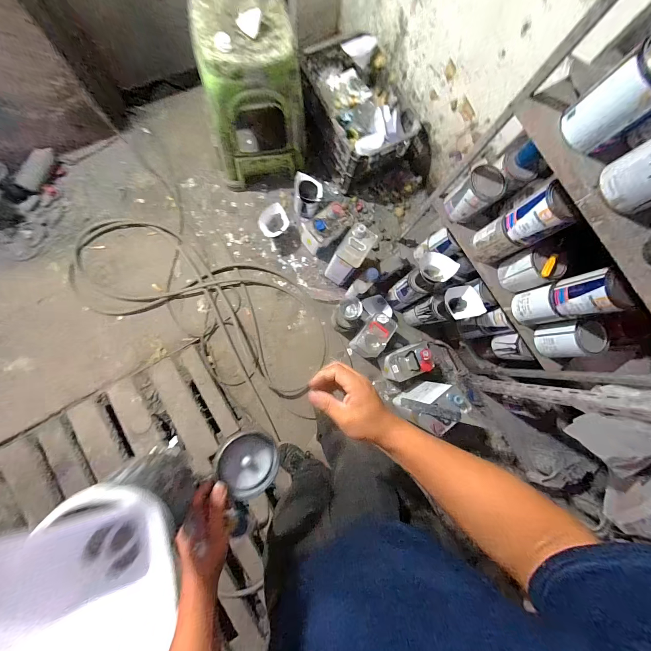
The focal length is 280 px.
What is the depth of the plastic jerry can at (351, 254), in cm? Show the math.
Edge pixels: (369, 228), (330, 282)
Real size ≈ 27.2 cm
Size in the image = √((369 − 330)² + (282 − 228)²) = 67 px
Depth = focal length × real size / size in the image = 280 × 27.2 / 67 = 113.7 cm
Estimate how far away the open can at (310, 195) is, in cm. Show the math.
Edge pixels: (302, 172), (301, 220)
Real size ≈ 20.6 cm
Size in the image = √((302 − 301)² + (220 − 172)²) = 48 px
Depth = focal length × real size / size in the image = 280 × 20.6 / 48 = 120.2 cm
